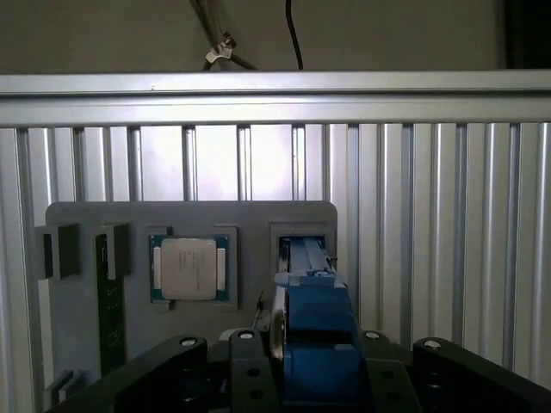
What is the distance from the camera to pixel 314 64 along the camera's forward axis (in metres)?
1.021

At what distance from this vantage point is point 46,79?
0.237 metres

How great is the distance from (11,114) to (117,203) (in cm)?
10.0

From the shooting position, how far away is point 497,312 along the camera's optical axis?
0.254 m

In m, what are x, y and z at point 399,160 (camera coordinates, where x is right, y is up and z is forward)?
(0.090, 0.035, 0.246)

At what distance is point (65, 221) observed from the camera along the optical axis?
0.234m

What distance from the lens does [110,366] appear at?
0.736 feet

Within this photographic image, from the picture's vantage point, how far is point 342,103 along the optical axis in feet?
0.797

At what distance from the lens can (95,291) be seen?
21.2 cm

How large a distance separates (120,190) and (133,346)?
11.3cm

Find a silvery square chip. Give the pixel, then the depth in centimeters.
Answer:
[188, 269], 22.6 centimeters

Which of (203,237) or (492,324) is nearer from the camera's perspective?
(203,237)

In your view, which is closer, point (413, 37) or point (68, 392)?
point (68, 392)

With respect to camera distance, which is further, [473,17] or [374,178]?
[473,17]

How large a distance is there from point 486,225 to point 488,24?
1089 millimetres

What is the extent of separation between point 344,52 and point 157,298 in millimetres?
999

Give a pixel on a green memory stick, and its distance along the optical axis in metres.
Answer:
[108, 285], 0.222 metres

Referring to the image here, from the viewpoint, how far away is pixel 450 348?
97mm

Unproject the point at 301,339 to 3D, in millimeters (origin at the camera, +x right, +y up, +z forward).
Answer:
(7, -39, 101)
